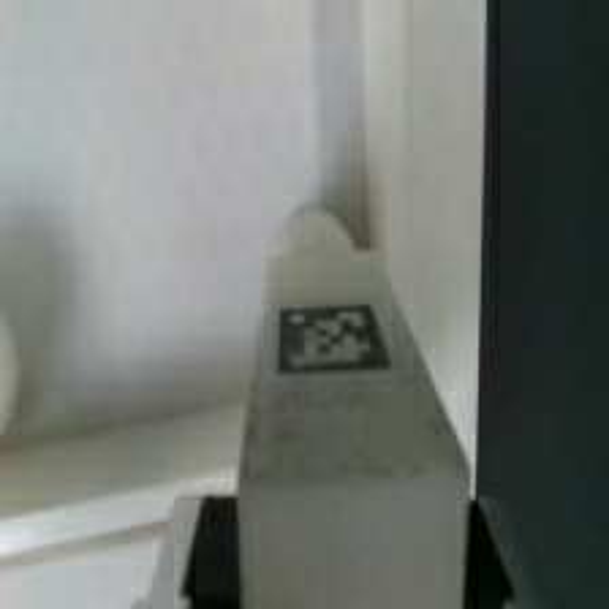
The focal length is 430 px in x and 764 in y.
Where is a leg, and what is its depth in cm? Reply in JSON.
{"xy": [338, 409], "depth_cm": 7.1}
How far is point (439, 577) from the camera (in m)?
0.064
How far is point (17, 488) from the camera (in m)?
0.133
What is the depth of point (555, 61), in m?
0.140
